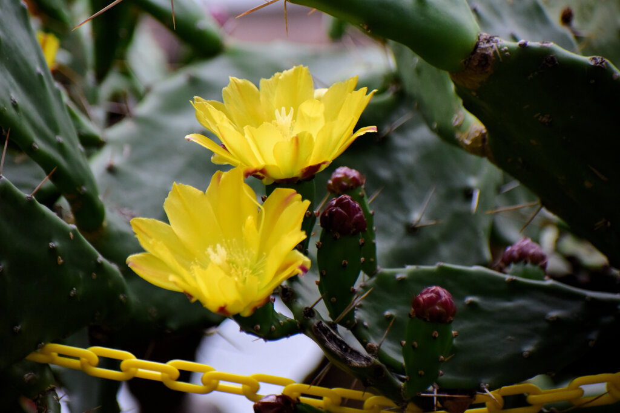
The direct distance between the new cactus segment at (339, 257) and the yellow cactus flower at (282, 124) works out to 6 cm.
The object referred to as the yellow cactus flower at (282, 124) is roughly 7 cm long.
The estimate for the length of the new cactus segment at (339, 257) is 5 cm.
